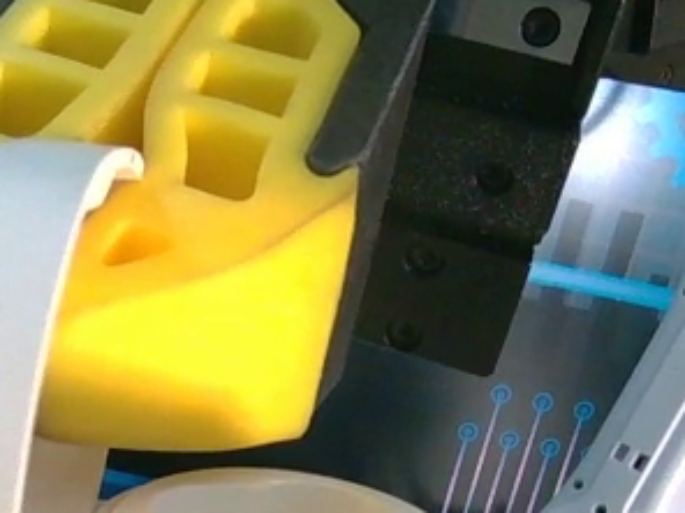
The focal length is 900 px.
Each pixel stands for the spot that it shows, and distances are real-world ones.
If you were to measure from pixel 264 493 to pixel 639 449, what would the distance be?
0.377m

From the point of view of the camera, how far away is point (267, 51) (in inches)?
4.46

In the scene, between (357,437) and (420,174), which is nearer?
(420,174)

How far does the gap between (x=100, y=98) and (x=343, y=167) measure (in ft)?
0.090

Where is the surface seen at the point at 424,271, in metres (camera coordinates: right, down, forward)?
(0.014, 0.003, 0.154)

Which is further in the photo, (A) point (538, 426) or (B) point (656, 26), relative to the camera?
(A) point (538, 426)

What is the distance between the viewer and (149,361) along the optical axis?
8.0 centimetres

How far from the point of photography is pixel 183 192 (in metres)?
0.087

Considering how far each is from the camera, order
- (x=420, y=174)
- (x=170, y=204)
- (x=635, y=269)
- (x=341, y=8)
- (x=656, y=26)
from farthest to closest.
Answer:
(x=635, y=269)
(x=656, y=26)
(x=420, y=174)
(x=341, y=8)
(x=170, y=204)

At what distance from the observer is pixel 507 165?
14.9 centimetres

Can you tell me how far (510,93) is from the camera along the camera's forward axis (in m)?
0.147

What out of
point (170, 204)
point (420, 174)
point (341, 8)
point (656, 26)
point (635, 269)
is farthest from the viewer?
point (635, 269)

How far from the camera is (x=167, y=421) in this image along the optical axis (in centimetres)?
8.5

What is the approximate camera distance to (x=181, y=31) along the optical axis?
10.7cm

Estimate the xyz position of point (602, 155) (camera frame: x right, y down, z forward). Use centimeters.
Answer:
(20.1, -7.7, 72.2)

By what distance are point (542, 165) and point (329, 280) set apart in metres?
0.067

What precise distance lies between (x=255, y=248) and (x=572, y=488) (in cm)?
39.0

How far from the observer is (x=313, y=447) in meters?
0.755

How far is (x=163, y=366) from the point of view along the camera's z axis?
0.082 m

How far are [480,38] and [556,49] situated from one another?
0.039 feet

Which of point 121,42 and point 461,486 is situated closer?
point 121,42

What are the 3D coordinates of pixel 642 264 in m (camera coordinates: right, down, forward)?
(0.241, 0.008, 0.746)

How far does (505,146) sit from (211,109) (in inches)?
2.61
